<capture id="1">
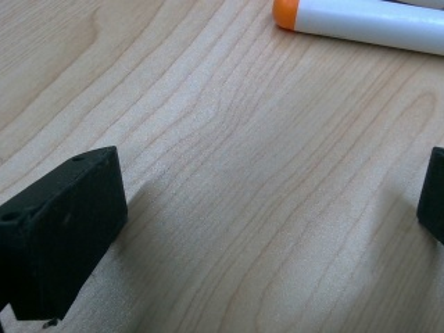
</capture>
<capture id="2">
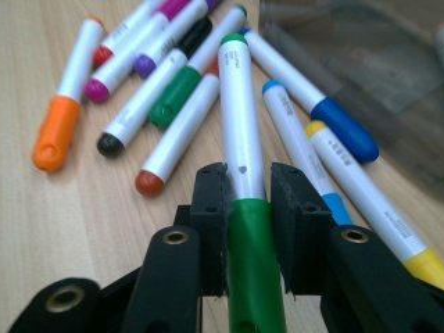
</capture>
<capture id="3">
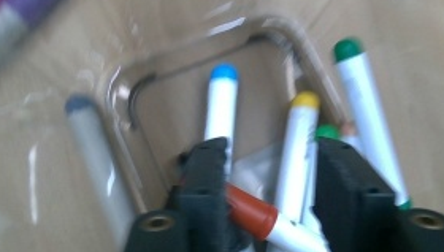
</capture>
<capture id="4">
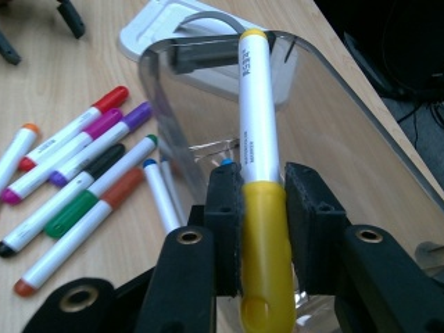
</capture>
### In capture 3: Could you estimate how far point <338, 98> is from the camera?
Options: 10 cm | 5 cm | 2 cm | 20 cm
20 cm

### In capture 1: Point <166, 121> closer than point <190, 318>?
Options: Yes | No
No

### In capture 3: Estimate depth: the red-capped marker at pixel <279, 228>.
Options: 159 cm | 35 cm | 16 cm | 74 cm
16 cm

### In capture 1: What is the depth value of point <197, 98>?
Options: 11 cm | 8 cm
11 cm

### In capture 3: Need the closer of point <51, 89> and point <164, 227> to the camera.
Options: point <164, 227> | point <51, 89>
point <164, 227>

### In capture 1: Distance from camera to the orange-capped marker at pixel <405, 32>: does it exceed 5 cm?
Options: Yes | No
Yes

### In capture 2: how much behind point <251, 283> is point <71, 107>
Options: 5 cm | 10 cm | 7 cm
10 cm

